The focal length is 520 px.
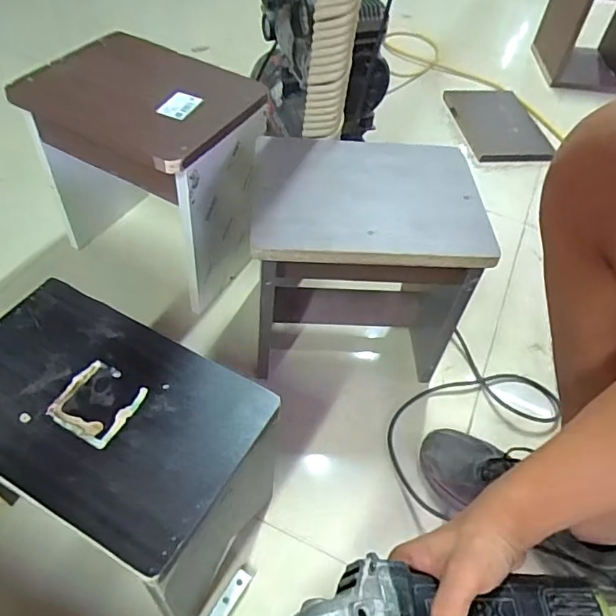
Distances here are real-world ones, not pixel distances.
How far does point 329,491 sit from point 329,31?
0.640 m

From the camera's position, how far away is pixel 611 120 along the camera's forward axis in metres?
0.405

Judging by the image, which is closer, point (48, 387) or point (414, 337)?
point (48, 387)

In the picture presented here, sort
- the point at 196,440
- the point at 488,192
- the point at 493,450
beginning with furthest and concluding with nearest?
the point at 488,192, the point at 493,450, the point at 196,440

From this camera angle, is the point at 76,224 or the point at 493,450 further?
the point at 76,224

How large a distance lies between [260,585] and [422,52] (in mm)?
1576

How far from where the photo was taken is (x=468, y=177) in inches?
27.82

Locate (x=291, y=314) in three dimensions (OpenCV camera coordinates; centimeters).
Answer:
(-2.7, 1.1, 84.9)

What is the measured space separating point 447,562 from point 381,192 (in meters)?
0.453

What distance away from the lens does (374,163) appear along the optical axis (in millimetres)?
721

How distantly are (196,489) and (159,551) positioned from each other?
5.5 cm

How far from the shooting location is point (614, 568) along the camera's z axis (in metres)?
0.584

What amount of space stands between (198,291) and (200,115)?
0.282m

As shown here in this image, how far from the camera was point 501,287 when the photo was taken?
102.5 centimetres

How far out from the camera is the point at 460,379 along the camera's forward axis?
0.872m

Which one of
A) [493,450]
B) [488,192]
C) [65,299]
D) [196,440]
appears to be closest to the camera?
[196,440]

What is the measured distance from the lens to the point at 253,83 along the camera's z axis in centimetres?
76.7

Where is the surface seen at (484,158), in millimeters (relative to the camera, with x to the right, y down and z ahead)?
(436, -369, 1290)

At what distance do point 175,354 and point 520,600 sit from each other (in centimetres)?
36.5

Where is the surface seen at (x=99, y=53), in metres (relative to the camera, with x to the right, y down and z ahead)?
(-0.322, -0.392, 0.797)

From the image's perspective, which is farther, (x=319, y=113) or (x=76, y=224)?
(x=76, y=224)

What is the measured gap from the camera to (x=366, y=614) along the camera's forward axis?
0.339m

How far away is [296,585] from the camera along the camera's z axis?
64.7 cm
